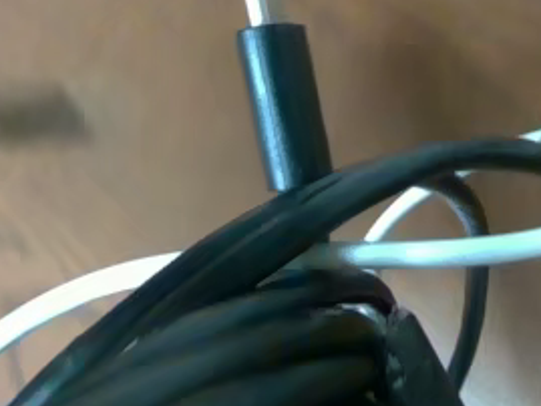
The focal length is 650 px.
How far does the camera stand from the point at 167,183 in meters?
0.35

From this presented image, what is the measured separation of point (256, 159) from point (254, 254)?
0.779ft

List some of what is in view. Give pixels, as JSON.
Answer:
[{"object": "black plug", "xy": [276, 89]}]

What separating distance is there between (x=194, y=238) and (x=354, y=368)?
260mm

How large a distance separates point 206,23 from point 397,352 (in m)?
0.31

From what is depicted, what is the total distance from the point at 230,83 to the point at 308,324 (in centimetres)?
27.6

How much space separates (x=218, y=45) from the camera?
356mm

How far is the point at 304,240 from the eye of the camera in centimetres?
9.3

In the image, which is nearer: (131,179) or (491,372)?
(491,372)

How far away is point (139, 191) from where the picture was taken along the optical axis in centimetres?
36.0

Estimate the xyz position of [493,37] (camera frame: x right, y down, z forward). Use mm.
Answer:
(99, -73, 275)

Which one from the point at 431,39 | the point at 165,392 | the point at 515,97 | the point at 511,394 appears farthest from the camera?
the point at 431,39

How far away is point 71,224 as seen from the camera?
0.38 metres

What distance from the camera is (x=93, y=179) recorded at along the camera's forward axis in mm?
380

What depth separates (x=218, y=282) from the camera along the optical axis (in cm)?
8.8

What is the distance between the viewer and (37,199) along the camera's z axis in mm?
399

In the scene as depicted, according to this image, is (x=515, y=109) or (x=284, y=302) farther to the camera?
(x=515, y=109)

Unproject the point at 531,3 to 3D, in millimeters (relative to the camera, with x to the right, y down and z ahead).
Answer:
(114, -87, 269)
